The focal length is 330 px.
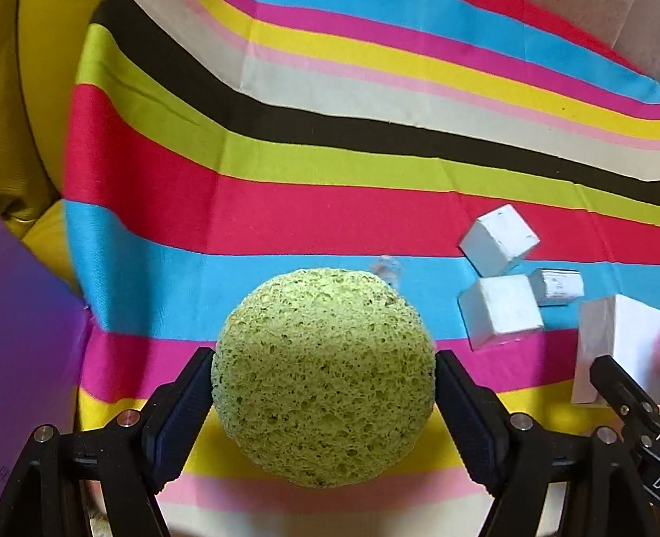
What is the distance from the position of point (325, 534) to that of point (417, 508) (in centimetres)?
6.0

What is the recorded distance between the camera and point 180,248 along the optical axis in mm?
215

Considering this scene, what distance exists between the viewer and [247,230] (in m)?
0.244

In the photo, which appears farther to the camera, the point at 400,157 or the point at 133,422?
the point at 400,157

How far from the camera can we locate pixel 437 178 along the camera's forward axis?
28.7 cm

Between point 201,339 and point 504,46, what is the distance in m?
0.531

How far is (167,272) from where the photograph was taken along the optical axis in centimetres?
20.7

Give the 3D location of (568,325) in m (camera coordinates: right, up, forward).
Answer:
(0.204, -0.049, 0.225)

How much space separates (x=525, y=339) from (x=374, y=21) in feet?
1.342

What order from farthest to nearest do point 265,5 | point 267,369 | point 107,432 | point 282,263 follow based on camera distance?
point 265,5 → point 282,263 → point 267,369 → point 107,432

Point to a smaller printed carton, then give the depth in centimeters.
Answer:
[556, 285], 21.4 centimeters

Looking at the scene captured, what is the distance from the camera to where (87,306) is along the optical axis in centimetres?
15.4

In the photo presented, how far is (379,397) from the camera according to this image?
94 millimetres

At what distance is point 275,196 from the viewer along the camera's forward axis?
10.22 inches

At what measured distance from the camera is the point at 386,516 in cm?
16.0

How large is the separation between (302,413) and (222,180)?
0.208m

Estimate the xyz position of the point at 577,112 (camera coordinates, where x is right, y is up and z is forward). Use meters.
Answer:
(0.389, 0.240, 0.362)

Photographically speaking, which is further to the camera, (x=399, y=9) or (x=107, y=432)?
(x=399, y=9)
